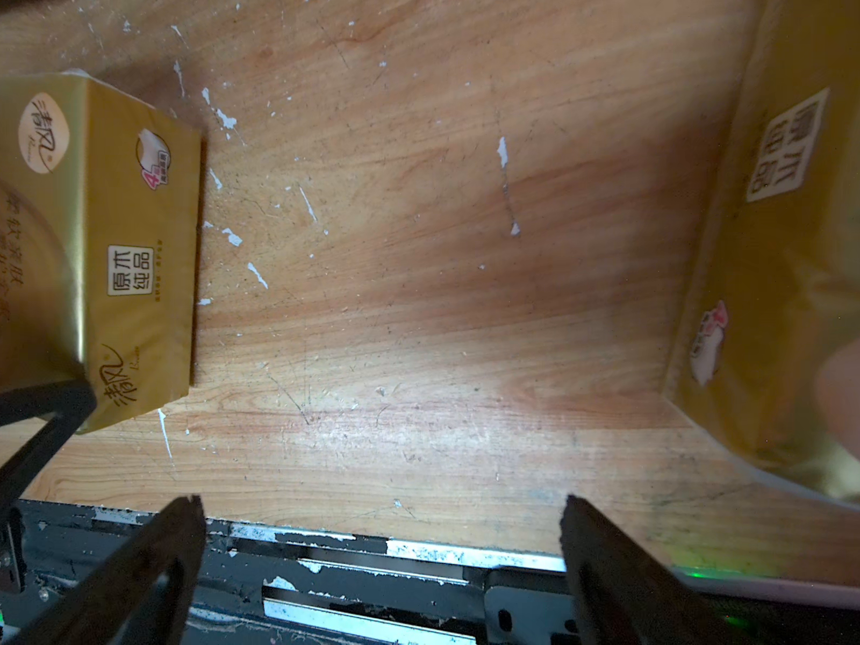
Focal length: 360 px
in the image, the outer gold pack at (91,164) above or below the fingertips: Above.
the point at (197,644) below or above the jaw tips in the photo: Below.
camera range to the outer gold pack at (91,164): 16.4 cm.
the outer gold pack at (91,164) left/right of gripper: Left.
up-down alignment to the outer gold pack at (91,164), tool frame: Up 7.1 cm.
